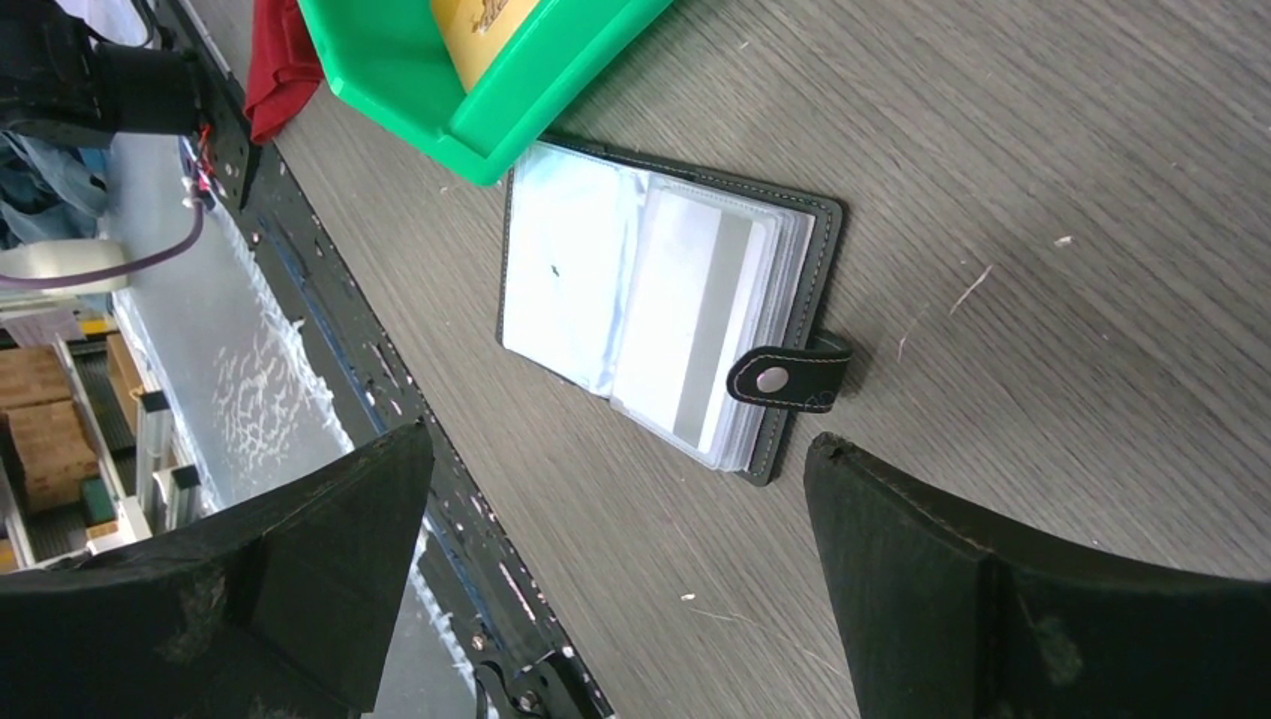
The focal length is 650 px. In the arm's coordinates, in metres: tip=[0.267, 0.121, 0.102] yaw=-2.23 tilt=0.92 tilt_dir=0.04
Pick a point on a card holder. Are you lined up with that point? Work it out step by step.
Card holder: at (580, 246)
Spot straight below the gripper: (734, 398)
Gap right in the image ~ -0.093 m
Gap up in the image ~ 0.040 m
Image right, in the arm's axes = (cos(yaw), sin(yaw)) = (cos(-2.23), sin(-2.23)) = (-0.612, -0.790)
Image up, in the arm's axes = (-sin(yaw), cos(yaw)) = (0.790, -0.612)
Move = gap right * image right + gap up * image up = -0.093 * (-0.612, -0.790) + 0.040 * (0.790, -0.612) = (0.089, 0.049) m
Goal = tip + move = (0.267, 0.121) + (0.089, 0.049) = (0.356, 0.170) m
Distance to move = sqrt(0.089**2 + 0.049**2) = 0.102 m
Lined up (within 0.02 m)? 0.102 >= 0.02, so no
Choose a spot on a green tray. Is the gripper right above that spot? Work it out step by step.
Green tray: at (376, 38)
Spot straight below the gripper: (734, 398)
Gap right in the image ~ -0.152 m
Gap up in the image ~ 0.119 m
Image right, in the arm's axes = (cos(yaw), sin(yaw)) = (cos(-2.23), sin(-2.23)) = (-0.612, -0.790)
Image up, in the arm's axes = (-sin(yaw), cos(yaw)) = (0.790, -0.612)
Move = gap right * image right + gap up * image up = -0.152 * (-0.612, -0.790) + 0.119 * (0.790, -0.612) = (0.187, 0.047) m
Goal = tip + move = (0.267, 0.121) + (0.187, 0.047) = (0.454, 0.168) m
Distance to move = sqrt(0.187**2 + 0.047**2) = 0.193 m
Lined up (within 0.02 m)? 0.193 >= 0.02, so no
